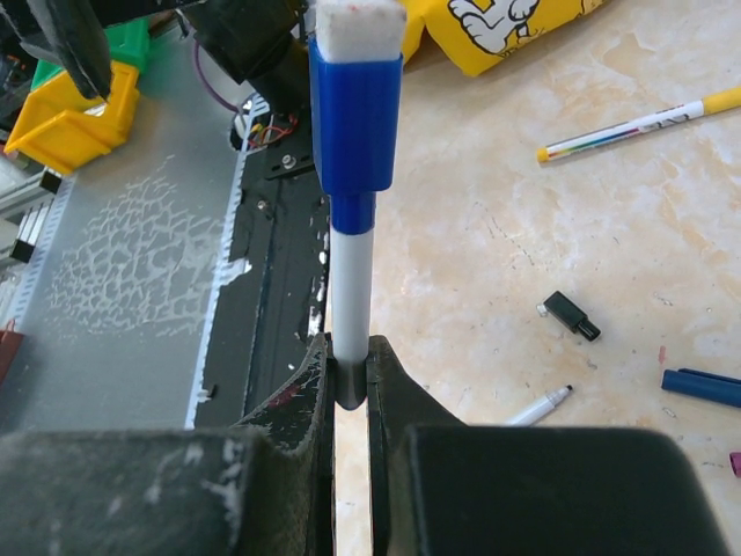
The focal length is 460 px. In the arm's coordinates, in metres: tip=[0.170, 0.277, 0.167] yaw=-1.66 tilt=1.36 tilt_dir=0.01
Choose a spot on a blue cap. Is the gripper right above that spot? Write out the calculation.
Blue cap: pixel (356, 97)
Going straight down, the gripper lands at: (476, 419)
Gap right in the image ≈ 0.041 m (as if seen from straight overhead; perspective puts the point's pixel left of the landing spot)
Gap up in the image ≈ 0.008 m
Image right, in the arm's axes = (cos(yaw), sin(yaw)) = (cos(-1.66), sin(-1.66)) = (-0.089, -0.996)
Image up, in the arm's axes = (-sin(yaw), cos(yaw)) = (0.996, -0.089)
Move = gap right × image right + gap up × image up = 0.041 × (-0.089, -0.996) + 0.008 × (0.996, -0.089) = (0.004, -0.042) m
New position = tip + move = (0.170, 0.277) + (0.004, -0.042) = (0.174, 0.235) m
Length of the move = √(0.004² + (-0.042)²) = 0.042 m
Lined up (within 0.02 m)? 0.042 ≥ 0.02, so no
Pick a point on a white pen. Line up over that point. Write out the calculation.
White pen: pixel (551, 400)
Going straight down, the gripper lands at: (476, 419)
Gap right in the image ≈ 0.045 m
Gap up in the image ≈ 0.006 m
Image right, in the arm's axes = (cos(yaw), sin(yaw)) = (cos(-1.66), sin(-1.66)) = (-0.089, -0.996)
Image up, in the arm's axes = (-sin(yaw), cos(yaw)) = (0.996, -0.089)
Move = gap right × image right + gap up × image up = 0.045 × (-0.089, -0.996) + 0.006 × (0.996, -0.089) = (0.002, -0.045) m
New position = tip + move = (0.170, 0.277) + (0.002, -0.045) = (0.172, 0.232) m
Length of the move = √(0.002² + (-0.045)²) = 0.045 m
Already lined up (within 0.02 m)? 0.045 ≥ 0.02, so no
